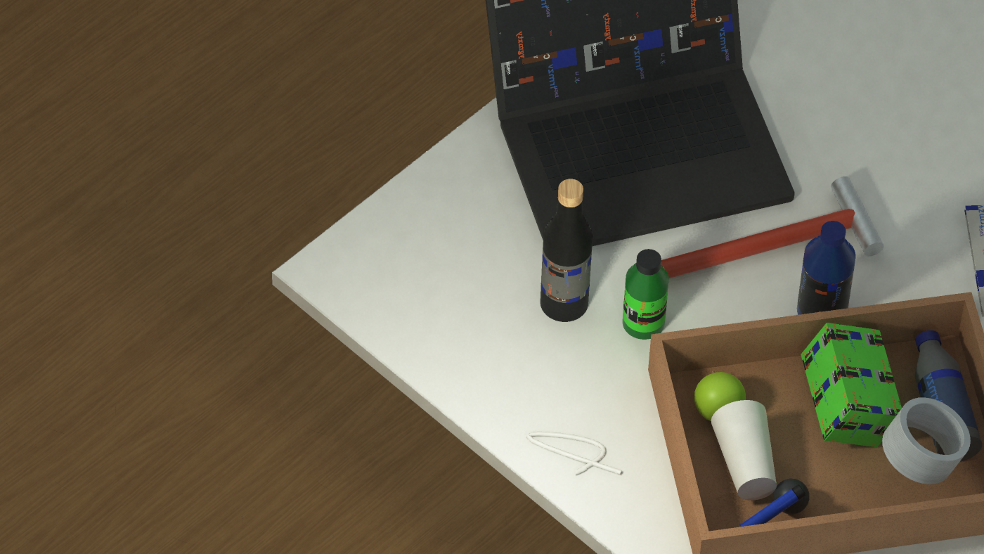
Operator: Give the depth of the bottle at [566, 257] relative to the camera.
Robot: 4.99 m
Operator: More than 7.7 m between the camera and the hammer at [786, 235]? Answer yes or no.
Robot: No
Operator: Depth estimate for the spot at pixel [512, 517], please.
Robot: 5.78 m
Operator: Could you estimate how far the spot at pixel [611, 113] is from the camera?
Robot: 5.27 m
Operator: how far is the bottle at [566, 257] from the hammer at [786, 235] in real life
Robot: 0.32 m
